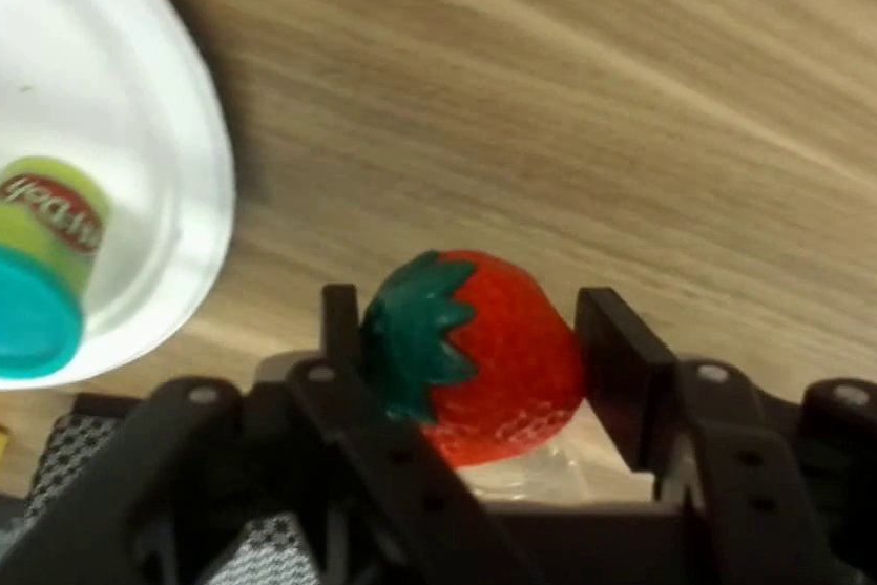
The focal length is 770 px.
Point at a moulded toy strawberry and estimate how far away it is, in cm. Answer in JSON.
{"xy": [474, 360], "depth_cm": 14.3}
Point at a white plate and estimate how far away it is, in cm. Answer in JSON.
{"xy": [12, 5], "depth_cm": 21.1}
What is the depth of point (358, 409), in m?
0.113
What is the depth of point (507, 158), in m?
0.239
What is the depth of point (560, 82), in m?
0.221
